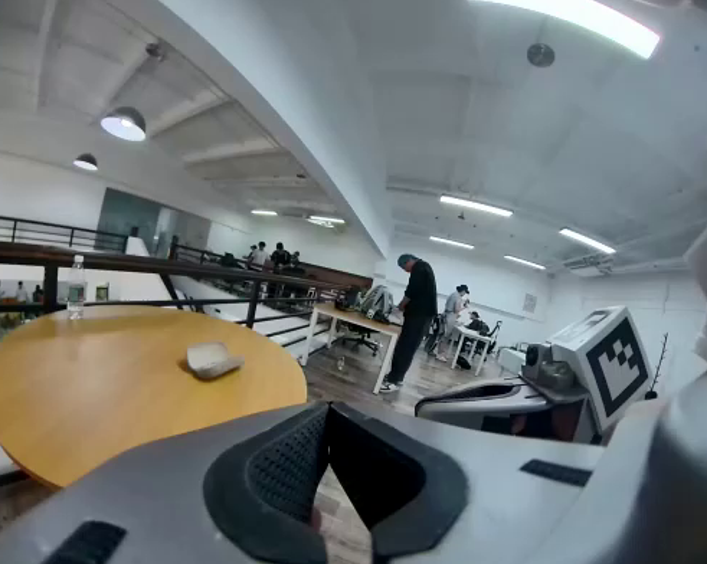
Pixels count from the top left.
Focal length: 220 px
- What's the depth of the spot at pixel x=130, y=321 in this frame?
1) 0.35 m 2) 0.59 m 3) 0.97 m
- 2
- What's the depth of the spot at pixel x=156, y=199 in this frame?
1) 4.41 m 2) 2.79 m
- 1
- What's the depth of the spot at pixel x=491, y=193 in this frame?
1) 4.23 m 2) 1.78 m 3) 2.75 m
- 1
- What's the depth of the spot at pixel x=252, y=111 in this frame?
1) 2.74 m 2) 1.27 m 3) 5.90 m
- 2
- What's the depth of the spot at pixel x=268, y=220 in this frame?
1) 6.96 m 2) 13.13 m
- 1
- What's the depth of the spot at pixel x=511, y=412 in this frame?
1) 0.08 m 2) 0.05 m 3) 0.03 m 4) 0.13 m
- 4
